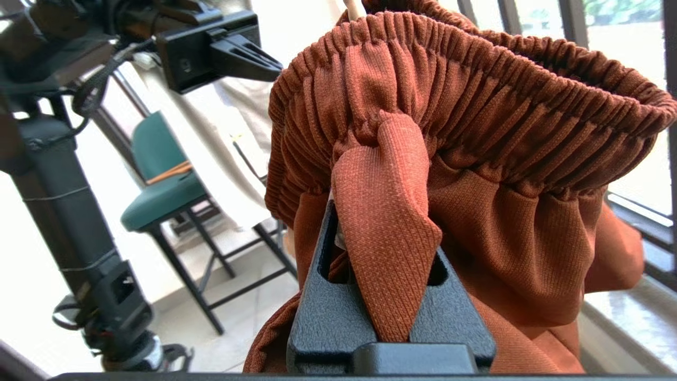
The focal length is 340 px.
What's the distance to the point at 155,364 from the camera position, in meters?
I'd say 0.562m.

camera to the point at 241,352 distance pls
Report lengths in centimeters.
The depth is 127.0cm.

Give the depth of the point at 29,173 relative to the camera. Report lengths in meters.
Its depth is about 0.394m.

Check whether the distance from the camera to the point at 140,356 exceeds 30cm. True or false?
true

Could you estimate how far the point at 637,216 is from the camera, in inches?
23.2in.

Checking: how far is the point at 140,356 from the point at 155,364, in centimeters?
approx 3.0cm

